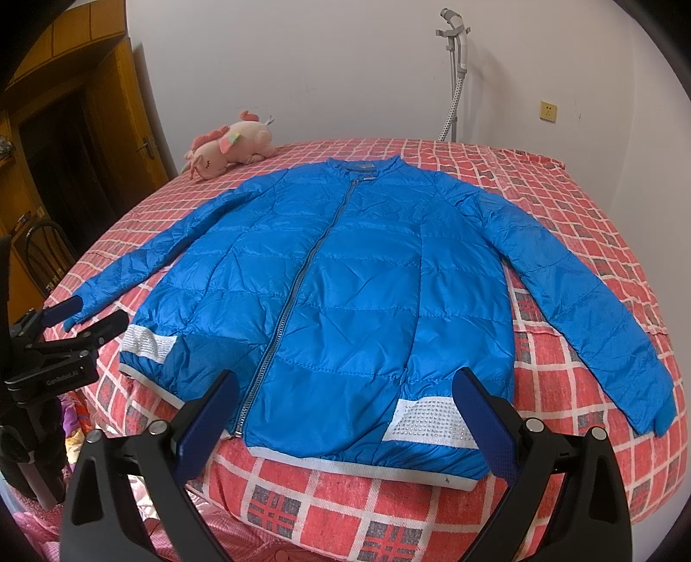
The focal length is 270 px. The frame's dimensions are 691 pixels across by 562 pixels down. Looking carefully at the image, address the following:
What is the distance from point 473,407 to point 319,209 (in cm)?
38.3

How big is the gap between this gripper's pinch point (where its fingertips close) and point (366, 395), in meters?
0.077

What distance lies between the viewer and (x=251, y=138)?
0.716 metres

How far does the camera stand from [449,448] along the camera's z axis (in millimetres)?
152

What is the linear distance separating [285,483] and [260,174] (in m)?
0.716

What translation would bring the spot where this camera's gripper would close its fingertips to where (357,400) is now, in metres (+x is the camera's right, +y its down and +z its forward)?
(0.008, 0.043, 0.061)

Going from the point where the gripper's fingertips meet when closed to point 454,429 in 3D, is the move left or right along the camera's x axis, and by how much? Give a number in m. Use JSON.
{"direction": "right", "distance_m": 0.076}

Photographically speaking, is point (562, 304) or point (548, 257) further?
point (548, 257)

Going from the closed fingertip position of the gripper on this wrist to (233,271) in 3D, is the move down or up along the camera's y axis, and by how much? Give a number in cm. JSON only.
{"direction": "up", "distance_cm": 6.6}

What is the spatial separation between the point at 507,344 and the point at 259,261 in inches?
11.43

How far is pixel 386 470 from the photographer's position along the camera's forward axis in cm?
15.7

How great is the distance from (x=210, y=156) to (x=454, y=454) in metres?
0.900

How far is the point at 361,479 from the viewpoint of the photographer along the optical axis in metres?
0.169

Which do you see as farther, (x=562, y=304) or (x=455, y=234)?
(x=455, y=234)

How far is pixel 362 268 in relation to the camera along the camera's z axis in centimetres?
29.3

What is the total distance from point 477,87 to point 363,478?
1358 millimetres

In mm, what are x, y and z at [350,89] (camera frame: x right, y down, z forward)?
(22, -962, 975)

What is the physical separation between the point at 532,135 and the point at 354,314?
1.304 meters

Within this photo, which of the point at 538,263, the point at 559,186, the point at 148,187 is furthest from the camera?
the point at 148,187

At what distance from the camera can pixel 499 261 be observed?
0.289 metres

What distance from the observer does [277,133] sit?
4.049ft

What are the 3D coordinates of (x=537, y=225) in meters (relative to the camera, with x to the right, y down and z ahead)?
(0.289, -0.104, 0.314)

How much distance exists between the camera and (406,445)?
16.1 centimetres

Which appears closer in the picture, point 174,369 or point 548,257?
point 174,369

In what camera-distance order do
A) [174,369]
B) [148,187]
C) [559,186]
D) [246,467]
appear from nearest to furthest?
[246,467]
[174,369]
[559,186]
[148,187]

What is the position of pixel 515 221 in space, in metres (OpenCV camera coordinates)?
(0.243, -0.104, 0.313)

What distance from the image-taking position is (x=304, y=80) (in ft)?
3.219
